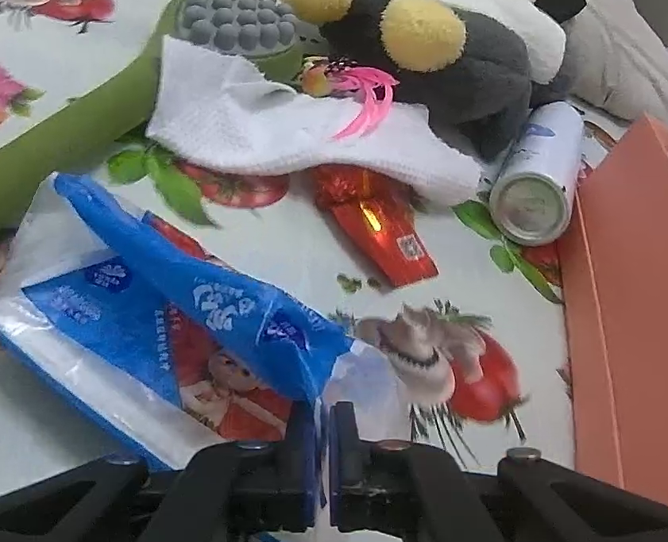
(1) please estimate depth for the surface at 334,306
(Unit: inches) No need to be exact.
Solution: ~12 inches
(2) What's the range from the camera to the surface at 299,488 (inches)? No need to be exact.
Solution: ~4 inches
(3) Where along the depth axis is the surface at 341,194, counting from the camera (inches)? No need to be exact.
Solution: ~13 inches
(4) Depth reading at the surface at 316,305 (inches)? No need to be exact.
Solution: ~12 inches
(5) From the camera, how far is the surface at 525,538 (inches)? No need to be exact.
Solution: ~3 inches
